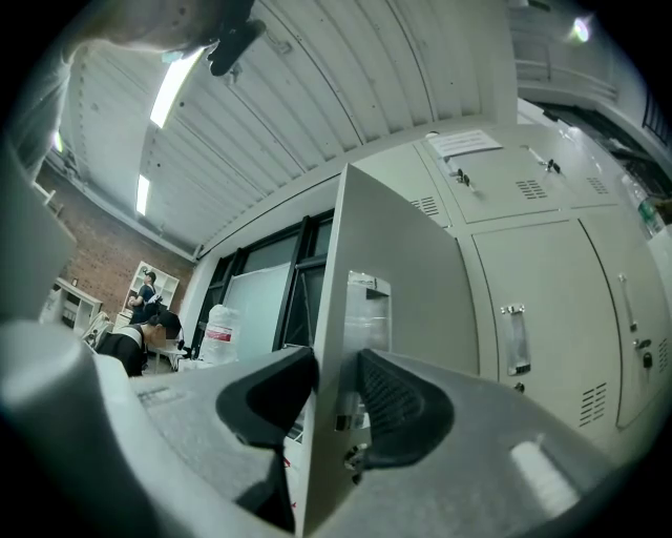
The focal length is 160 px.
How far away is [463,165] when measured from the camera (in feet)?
1.056

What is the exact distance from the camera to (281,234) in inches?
87.69

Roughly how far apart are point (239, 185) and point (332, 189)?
1.378 metres

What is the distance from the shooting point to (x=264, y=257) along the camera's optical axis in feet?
7.767

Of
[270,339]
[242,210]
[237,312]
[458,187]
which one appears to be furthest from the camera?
[242,210]

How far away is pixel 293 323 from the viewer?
1.415 metres

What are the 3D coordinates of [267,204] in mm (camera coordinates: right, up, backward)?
(-952, 910, -2012)

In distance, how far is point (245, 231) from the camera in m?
2.330

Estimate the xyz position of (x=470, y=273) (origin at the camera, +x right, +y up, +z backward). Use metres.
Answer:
(0.239, -0.007, -0.231)

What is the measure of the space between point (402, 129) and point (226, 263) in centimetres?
395.4

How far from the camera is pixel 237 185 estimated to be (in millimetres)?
1867

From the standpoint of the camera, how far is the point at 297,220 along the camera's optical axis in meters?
2.031

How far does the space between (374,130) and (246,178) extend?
5.433 ft

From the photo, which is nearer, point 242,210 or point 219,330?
point 219,330

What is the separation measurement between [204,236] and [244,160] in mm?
2562

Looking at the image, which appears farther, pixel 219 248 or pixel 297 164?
pixel 219 248

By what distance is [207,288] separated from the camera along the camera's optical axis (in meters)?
2.920
